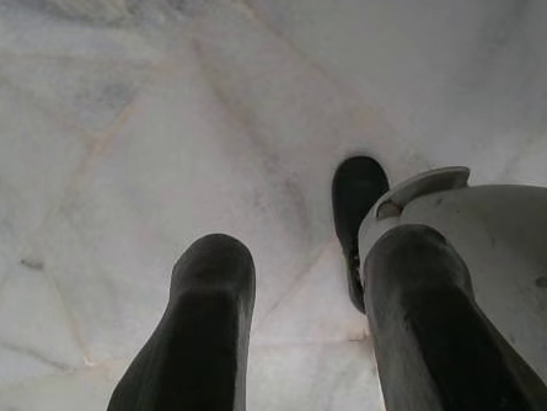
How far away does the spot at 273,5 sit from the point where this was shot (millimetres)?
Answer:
576 mm
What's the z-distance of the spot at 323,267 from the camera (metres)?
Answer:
0.599 m
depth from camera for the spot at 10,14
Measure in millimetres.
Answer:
602 mm
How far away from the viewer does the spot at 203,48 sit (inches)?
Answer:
23.1 in
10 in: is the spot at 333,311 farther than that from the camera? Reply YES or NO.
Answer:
YES
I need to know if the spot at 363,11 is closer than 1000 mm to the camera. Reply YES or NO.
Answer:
YES
